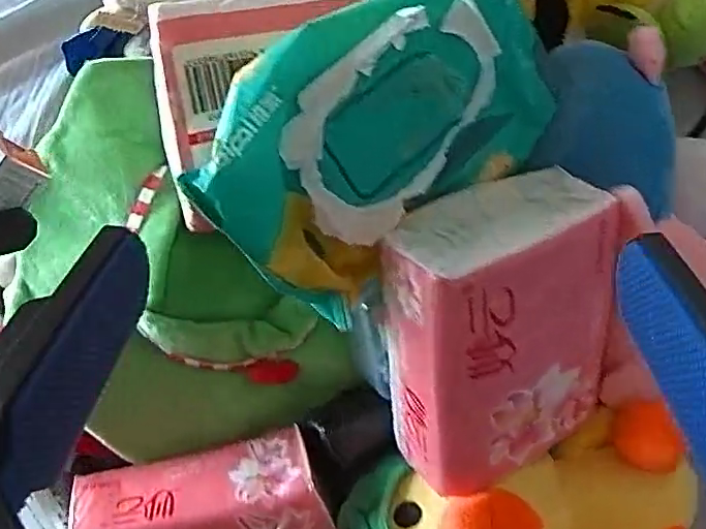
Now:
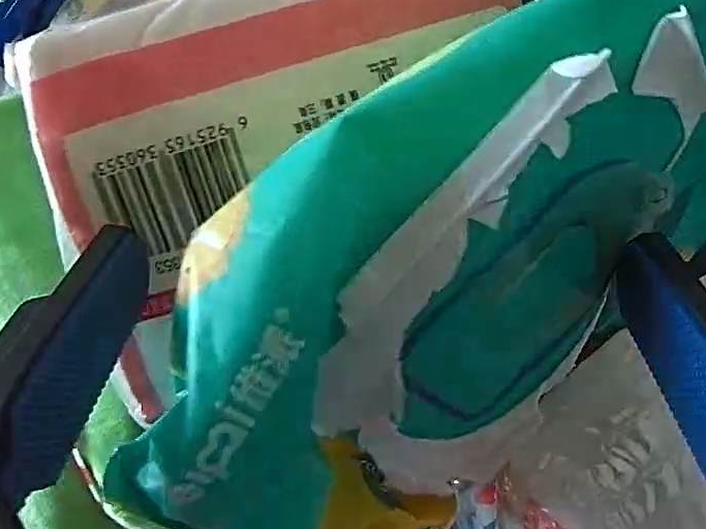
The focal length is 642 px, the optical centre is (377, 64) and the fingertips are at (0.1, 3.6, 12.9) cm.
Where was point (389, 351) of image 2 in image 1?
[318, 122]
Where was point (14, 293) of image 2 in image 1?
[108, 172]
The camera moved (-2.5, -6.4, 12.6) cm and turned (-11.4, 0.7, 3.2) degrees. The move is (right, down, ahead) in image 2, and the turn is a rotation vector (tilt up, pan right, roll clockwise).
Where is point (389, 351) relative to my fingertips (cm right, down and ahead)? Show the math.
Match in image 1: (318, 122)
Lens distortion: large, but it has little effect on this depth
Without the rotation = (318, 122) rotated by (11.4, -0.7, -3.2) degrees = (310, -3)
Disparity in y = -3 - 351 = -354 px
Pixels from centre = -3 - 64 = -67 px
Depth = (focal length * move down - pixels from centre * move ahead) / disparity = (642 * (-6.4) - (-67) * 12.6) / (-354) = (-4108.8 - (-844.2)) / (-354) = -3264.6 / (-354) = 9.2 cm
Right of the camera: about 0.2 cm
Down from the camera: about 4.5 cm
Offset = (right, down, depth) - fingertips = (0.2, 4.5, 9.2) - (0.1, 3.6, 12.9) = (0.1, 0.9, -3.7) cm
Between the fingers? maybe
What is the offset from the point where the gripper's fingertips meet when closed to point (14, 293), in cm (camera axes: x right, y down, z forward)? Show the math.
Match in image 1: (108, 172)
Lens distortion: too large to triangulate
Estimated depth: about 14.8 cm
Right of the camera: about -10.0 cm
Down from the camera: about 6.3 cm
Offset = (right, down, depth) - fingertips = (-10.0, 6.3, 14.8) - (0.1, 3.6, 12.9) = (-10.1, 2.7, 1.9) cm
Between the fingers? no
